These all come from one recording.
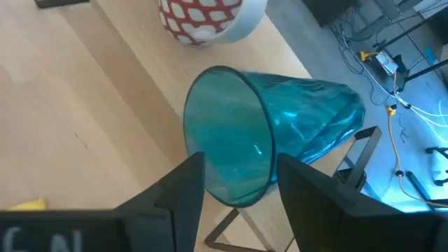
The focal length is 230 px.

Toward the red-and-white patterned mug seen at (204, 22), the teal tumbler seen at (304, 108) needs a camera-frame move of 2 in left, 3 in up and 2 in forward.
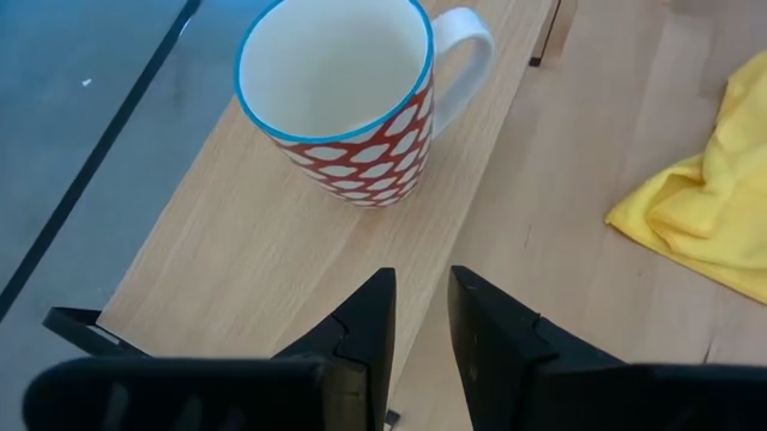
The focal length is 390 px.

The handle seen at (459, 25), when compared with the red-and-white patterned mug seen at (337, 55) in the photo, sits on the right.
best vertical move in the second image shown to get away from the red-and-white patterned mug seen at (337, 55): down
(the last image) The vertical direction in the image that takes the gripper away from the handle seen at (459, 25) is down.
